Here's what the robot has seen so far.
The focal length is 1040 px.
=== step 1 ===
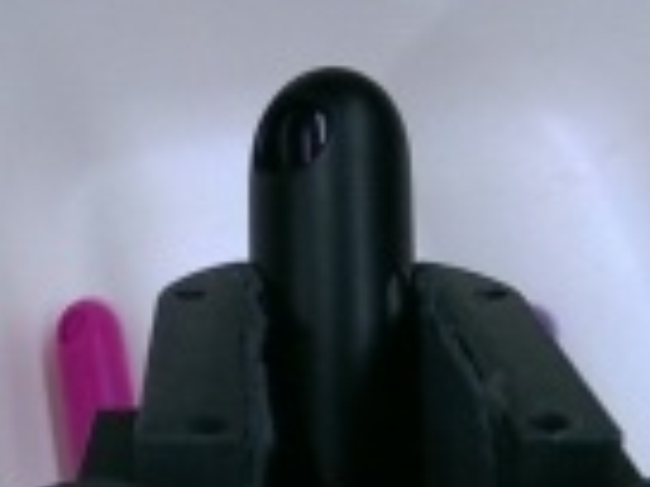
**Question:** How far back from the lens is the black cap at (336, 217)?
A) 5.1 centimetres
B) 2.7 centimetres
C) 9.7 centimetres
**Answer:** C) 9.7 centimetres

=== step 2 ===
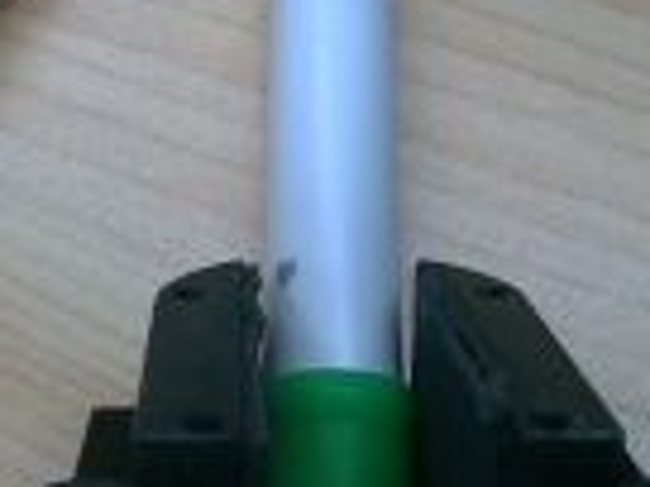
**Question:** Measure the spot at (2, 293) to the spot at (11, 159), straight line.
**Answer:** 1.8 centimetres.

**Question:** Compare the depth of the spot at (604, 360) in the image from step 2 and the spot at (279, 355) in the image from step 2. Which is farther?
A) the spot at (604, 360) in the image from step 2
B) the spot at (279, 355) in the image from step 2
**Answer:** A) the spot at (604, 360) in the image from step 2

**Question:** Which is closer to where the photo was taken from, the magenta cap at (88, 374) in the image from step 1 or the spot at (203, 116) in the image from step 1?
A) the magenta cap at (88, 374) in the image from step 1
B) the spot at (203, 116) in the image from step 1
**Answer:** A) the magenta cap at (88, 374) in the image from step 1

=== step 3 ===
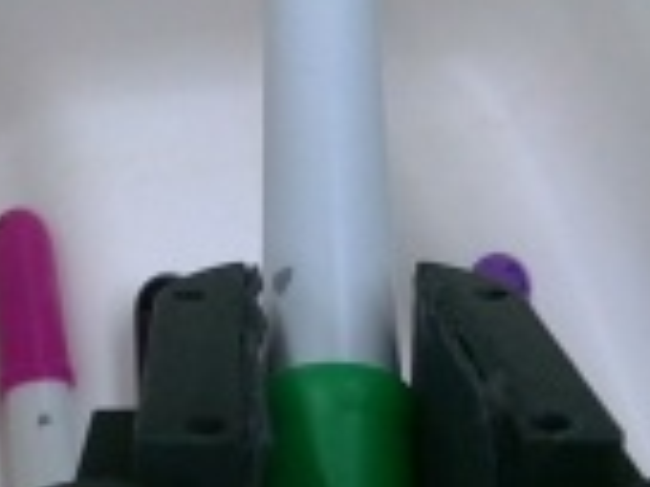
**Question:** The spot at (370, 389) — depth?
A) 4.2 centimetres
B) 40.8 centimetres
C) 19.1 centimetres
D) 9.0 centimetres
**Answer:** D) 9.0 centimetres

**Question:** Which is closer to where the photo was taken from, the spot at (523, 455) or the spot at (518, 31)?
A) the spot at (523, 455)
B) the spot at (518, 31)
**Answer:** A) the spot at (523, 455)

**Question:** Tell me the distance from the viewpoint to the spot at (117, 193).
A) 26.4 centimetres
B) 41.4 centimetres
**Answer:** A) 26.4 centimetres

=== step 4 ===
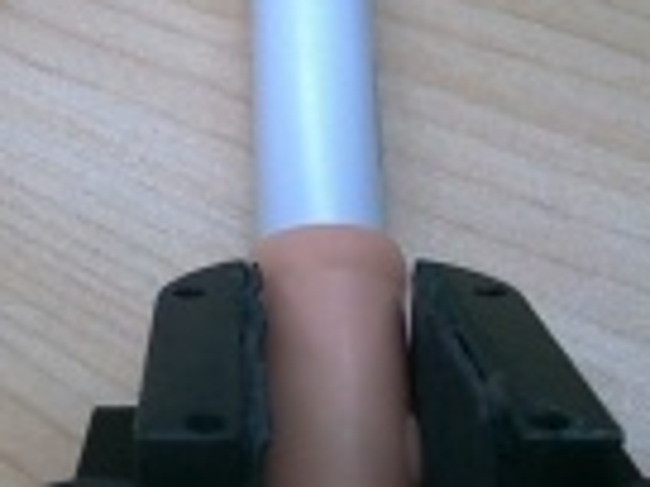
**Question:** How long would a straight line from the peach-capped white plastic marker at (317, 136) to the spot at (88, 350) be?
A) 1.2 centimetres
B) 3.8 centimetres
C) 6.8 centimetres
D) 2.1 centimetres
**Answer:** B) 3.8 centimetres

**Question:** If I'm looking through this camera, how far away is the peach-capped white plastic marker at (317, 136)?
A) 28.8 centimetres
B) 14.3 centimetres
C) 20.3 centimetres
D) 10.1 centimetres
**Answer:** D) 10.1 centimetres

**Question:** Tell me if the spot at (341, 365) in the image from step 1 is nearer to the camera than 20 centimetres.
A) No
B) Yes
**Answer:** B) Yes

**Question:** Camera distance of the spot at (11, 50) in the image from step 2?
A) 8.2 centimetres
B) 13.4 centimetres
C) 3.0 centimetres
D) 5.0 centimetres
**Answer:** B) 13.4 centimetres

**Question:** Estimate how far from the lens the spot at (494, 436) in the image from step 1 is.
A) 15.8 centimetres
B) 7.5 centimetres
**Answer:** B) 7.5 centimetres

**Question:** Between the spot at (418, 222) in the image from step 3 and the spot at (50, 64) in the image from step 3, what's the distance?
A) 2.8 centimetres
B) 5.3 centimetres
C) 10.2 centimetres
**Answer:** C) 10.2 centimetres

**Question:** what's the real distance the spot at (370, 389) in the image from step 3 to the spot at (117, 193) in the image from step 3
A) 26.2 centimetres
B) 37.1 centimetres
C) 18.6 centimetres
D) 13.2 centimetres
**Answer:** C) 18.6 centimetres

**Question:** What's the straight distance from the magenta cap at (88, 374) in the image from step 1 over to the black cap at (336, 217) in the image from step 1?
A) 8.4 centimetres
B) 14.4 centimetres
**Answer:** B) 14.4 centimetres

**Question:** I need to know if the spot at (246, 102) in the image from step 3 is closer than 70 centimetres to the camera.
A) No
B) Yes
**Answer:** B) Yes

